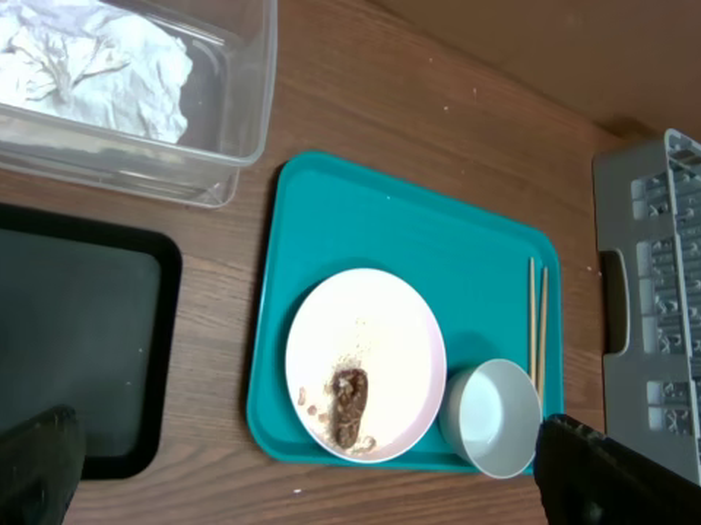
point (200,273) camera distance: 0.419 meters
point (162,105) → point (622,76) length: 0.636 meters
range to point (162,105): 0.373 meters
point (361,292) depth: 0.488 meters
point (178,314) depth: 0.402 meters
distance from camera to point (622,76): 0.694 meters
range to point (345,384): 0.453 meters
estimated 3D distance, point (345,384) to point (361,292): 0.094 meters
